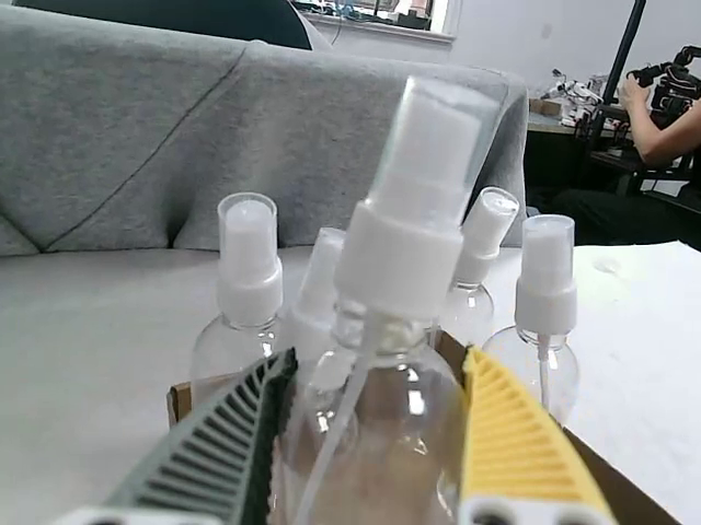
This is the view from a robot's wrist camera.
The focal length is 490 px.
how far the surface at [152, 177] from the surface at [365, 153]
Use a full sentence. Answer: distance from the surface at [152, 177] to the surface at [365, 153] is roughly 13.8 centimetres
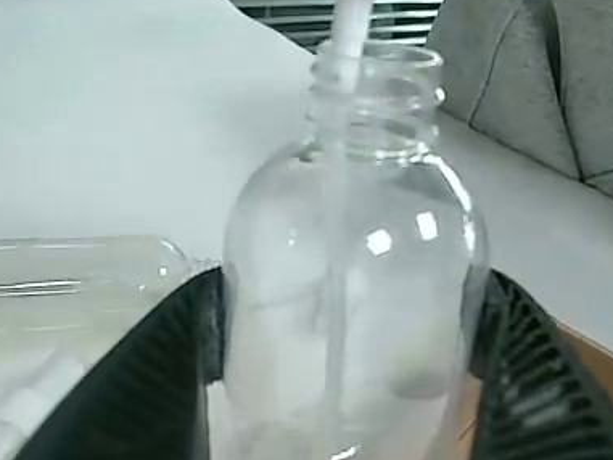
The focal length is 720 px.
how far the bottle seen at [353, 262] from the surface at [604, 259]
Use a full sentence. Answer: distance from the bottle seen at [353, 262] to the surface at [604, 259] is roughly 35.6 centimetres
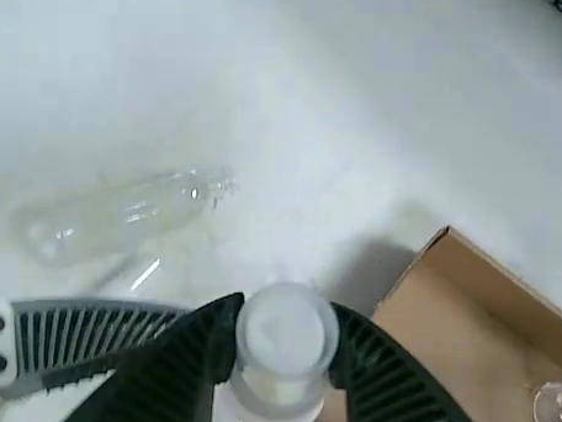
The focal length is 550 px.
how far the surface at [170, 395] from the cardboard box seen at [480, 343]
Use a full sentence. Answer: distance from the surface at [170, 395] to the cardboard box seen at [480, 343] is roughly 27.9 centimetres
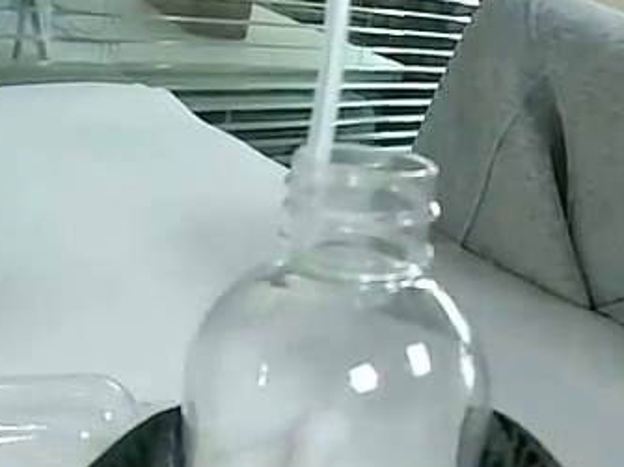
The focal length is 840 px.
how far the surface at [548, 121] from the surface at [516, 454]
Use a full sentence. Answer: distance from the surface at [548, 121] to the surface at [516, 454] is roughly 34.0 centimetres
